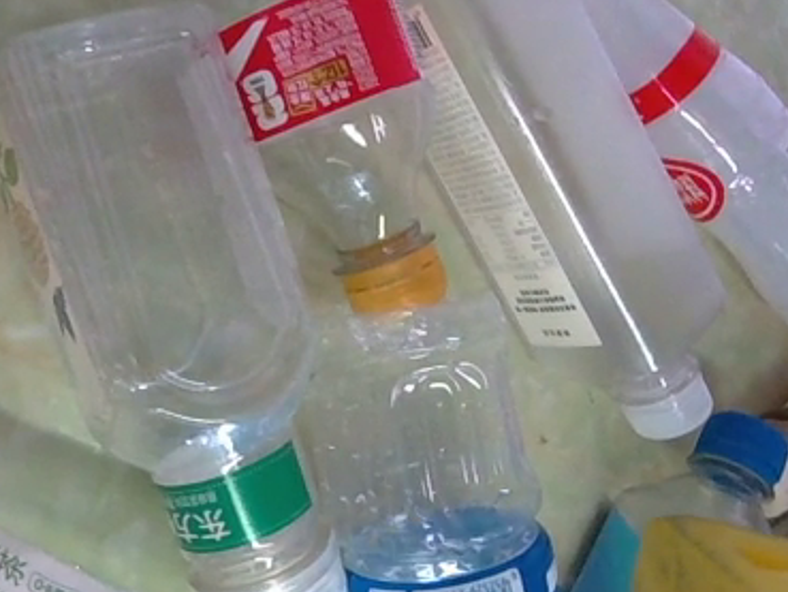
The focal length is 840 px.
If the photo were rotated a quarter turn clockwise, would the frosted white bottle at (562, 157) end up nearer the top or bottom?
Bottom.
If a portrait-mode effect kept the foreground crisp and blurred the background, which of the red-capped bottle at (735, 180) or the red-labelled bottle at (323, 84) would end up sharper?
The red-labelled bottle.
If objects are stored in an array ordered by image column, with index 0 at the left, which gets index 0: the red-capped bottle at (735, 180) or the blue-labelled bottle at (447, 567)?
The blue-labelled bottle.
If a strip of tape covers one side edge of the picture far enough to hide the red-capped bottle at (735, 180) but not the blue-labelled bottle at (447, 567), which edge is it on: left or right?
Right.
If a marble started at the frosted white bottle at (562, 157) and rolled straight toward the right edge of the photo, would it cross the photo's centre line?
No.
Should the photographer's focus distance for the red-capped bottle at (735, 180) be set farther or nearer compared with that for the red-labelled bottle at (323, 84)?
Farther.
